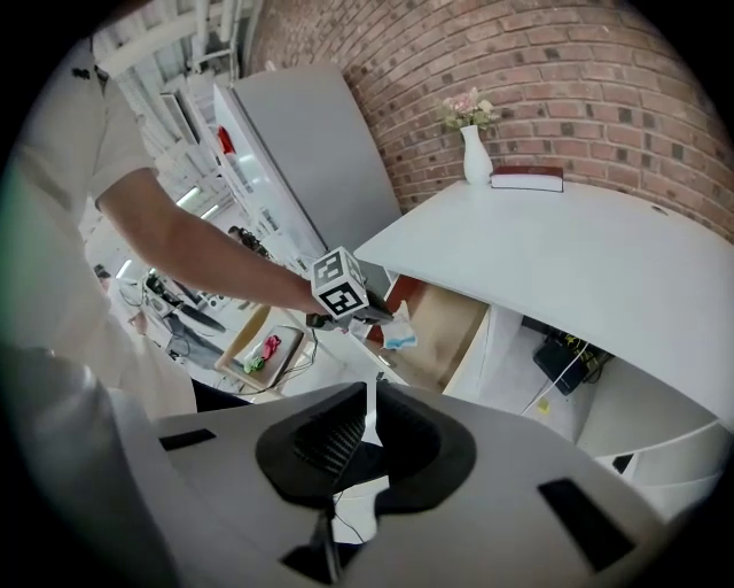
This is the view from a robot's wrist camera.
### How far back from the lens is point column 432, row 376 (centimetres)? Digits only.
44.9

### Length of the straight line joining point column 432, row 376 and point column 211, row 312 (centimetres)? Digits only.
461.5

### Work out which of point column 367, row 267 and point column 351, row 302 is closer to the camera.
point column 351, row 302

### Need depth of point column 362, row 391 from the camera. (in centimetres) Digits only.
9.7

### 19 cm — is point column 426, row 227 closer than that to the camera?
No

### From where the camera stands, is point column 211, row 312 or point column 466, row 372 closer?
point column 466, row 372

